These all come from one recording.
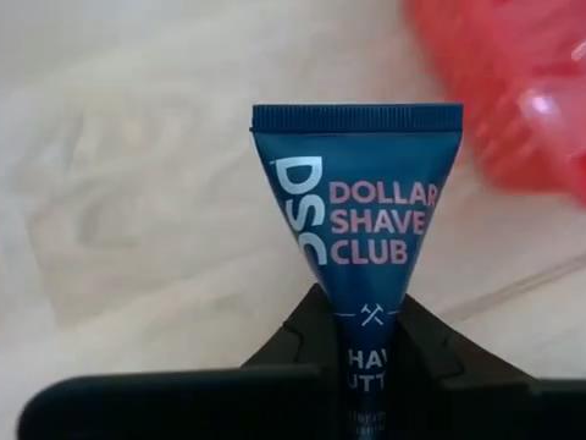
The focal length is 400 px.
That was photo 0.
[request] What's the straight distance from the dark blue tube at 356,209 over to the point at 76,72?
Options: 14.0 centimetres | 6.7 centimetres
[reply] 14.0 centimetres
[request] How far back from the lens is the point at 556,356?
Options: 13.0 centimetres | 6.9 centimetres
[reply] 13.0 centimetres
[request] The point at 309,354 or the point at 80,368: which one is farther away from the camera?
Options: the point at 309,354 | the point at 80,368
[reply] the point at 80,368
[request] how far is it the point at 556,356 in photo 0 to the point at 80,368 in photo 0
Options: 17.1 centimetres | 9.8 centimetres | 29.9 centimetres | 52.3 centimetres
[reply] 17.1 centimetres
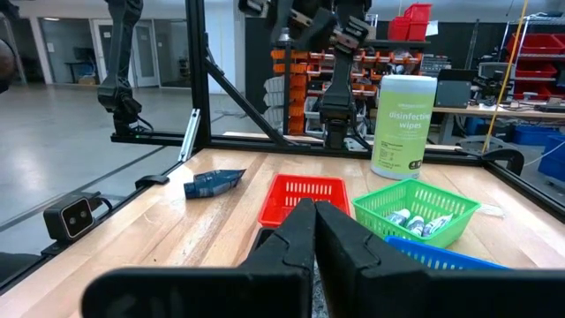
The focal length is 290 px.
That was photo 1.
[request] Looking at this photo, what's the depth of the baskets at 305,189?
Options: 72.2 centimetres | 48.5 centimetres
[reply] 48.5 centimetres
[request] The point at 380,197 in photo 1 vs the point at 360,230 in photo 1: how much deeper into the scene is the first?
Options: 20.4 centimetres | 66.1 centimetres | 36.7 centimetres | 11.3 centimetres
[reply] 36.7 centimetres
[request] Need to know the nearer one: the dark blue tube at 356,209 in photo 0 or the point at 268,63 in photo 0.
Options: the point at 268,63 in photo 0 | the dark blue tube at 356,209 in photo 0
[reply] the dark blue tube at 356,209 in photo 0
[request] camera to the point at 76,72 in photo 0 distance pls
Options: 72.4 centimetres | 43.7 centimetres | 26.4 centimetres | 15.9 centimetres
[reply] 15.9 centimetres
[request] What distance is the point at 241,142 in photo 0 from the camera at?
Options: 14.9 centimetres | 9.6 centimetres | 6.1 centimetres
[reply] 14.9 centimetres
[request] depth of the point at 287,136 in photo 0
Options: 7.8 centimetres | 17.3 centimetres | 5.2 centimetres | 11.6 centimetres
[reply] 7.8 centimetres
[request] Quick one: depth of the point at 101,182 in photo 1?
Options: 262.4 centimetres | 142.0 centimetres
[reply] 262.4 centimetres
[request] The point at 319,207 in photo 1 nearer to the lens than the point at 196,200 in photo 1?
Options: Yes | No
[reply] Yes
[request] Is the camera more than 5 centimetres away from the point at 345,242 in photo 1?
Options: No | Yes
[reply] Yes
